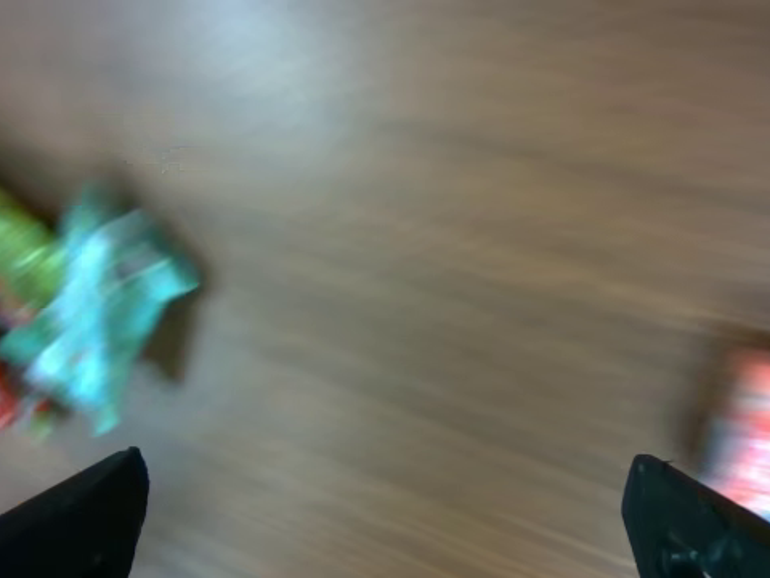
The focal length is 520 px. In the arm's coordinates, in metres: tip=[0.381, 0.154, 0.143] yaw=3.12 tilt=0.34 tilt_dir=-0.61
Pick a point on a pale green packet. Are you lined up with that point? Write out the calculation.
Pale green packet: at (77, 347)
Where the gripper would land: (482, 286)
Gap right in the image ≈ -0.221 m
Gap up in the image ≈ -0.048 m
Image right, in the arm's axes = (cos(yaw), sin(yaw)) = (cos(3.12), sin(3.12)) = (-1.000, 0.022)
Image up, in the arm's axes = (-sin(yaw), cos(yaw)) = (-0.022, -1.000)
Move = gap right * image right + gap up * image up = -0.221 * (-1.000, 0.022) + (-0.048) * (-0.022, -1.000) = (0.222, 0.043) m
New position = tip + move = (0.381, 0.154) + (0.222, 0.043) = (0.603, 0.197) m
Distance to move = sqrt(0.222^2 + 0.043^2) = 0.226 m
Lined up (within 0.02 m)? 0.226 >= 0.02, so no
